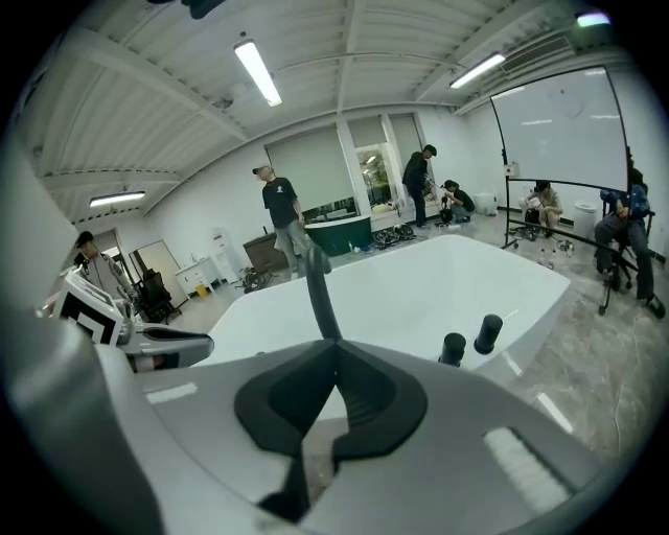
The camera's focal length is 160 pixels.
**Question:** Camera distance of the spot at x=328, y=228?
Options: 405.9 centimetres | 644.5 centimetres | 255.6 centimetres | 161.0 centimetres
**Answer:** 255.6 centimetres

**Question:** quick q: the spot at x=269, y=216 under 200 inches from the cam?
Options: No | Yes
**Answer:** Yes

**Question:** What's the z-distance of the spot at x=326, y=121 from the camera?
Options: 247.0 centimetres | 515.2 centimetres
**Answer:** 247.0 centimetres

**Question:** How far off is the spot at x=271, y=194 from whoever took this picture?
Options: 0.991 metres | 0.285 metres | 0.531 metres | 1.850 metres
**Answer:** 1.850 metres

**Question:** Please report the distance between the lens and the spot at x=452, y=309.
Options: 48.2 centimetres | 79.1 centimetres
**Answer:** 79.1 centimetres

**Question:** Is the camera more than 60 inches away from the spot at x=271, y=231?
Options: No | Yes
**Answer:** Yes

